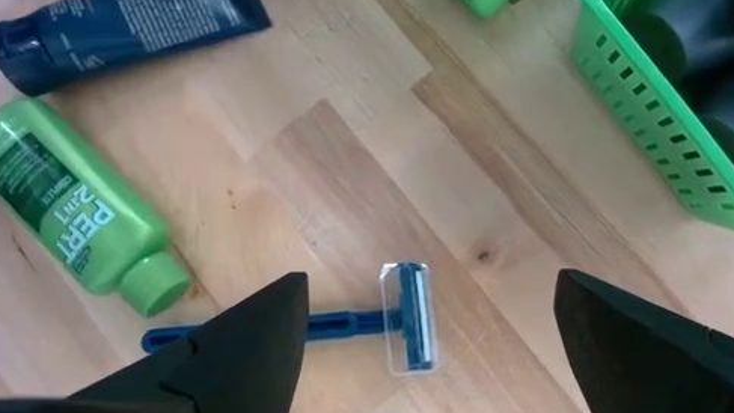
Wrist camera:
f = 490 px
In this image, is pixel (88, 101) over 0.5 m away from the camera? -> no
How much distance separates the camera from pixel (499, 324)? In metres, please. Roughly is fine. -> 0.20 m
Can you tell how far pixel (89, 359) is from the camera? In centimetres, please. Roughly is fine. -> 21 cm
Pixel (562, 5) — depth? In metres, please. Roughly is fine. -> 0.21 m
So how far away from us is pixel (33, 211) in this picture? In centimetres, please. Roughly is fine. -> 19 cm
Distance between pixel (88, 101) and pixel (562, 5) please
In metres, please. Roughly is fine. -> 0.21 m
